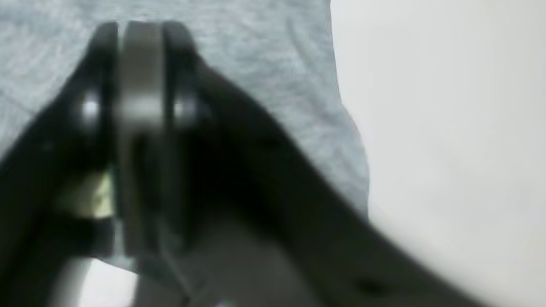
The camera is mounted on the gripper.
Looking at the surface at (372, 182) and the surface at (96, 99), what sits nearer the lens is the surface at (96, 99).
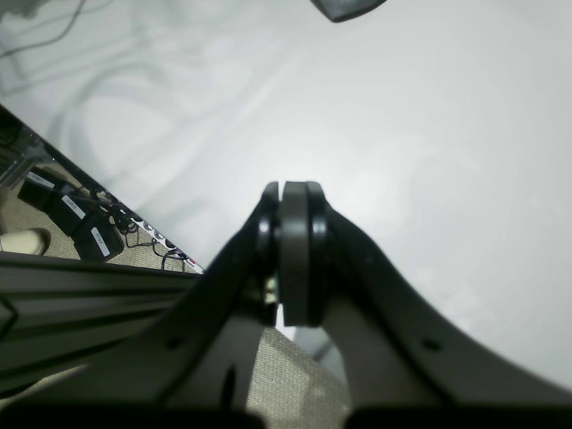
Looking at the surface at (445, 364) and the surface at (240, 157), what sits nearer the lens is the surface at (445, 364).
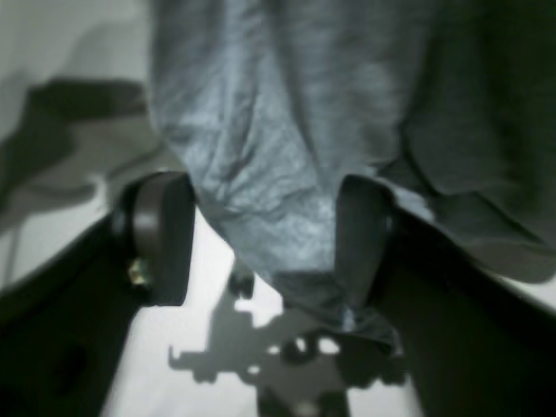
Looking at the surface at (248, 398) and the surface at (87, 303), what sits nearer the lens is the surface at (87, 303).
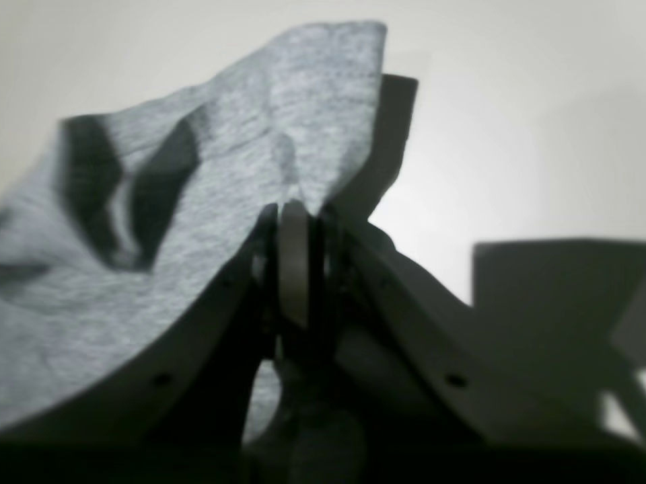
Looking at the surface at (66, 421) and the surface at (140, 278), what sits nearer the lens is the surface at (66, 421).
